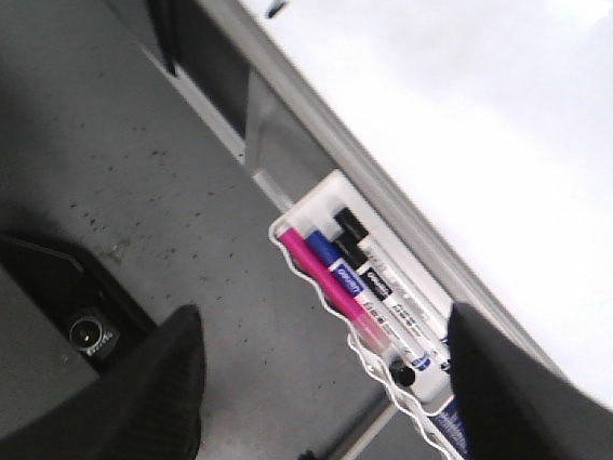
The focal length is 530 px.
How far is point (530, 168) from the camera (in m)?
0.250
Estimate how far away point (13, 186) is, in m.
1.024
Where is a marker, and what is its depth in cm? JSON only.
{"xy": [403, 341], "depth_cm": 42.7}
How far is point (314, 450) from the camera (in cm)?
101.6
